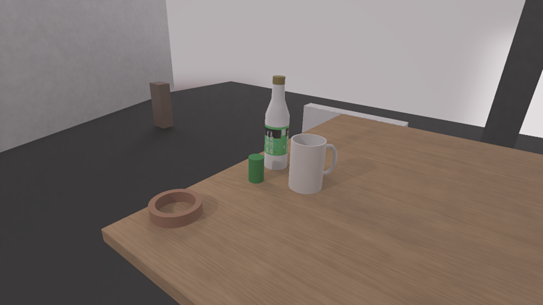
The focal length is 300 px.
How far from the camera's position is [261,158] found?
2.275ft

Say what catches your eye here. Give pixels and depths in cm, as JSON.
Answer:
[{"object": "bottle", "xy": [277, 127], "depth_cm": 73.3}, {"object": "mug", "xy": [308, 163], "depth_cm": 64.3}, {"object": "cylinder", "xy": [256, 168], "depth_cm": 69.4}]

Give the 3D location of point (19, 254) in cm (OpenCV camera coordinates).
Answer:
(-142.0, 57.6, 171.6)

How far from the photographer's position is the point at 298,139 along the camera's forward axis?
0.695 meters

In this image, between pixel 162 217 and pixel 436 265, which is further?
pixel 162 217

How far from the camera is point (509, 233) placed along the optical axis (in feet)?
1.852

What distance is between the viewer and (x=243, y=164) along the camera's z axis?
804 millimetres

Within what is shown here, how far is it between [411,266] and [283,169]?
0.384 metres

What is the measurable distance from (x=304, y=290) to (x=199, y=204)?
255mm

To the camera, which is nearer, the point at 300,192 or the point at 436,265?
the point at 436,265

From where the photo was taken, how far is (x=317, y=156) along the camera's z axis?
25.24 inches

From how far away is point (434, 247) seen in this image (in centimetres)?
52.3

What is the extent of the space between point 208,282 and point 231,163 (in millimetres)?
2476

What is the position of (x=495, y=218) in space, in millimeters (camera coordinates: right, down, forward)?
(449, 132, 610)

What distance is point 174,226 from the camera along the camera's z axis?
0.548 meters

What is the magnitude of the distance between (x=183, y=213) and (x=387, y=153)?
624 mm

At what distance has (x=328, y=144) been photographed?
0.681 m
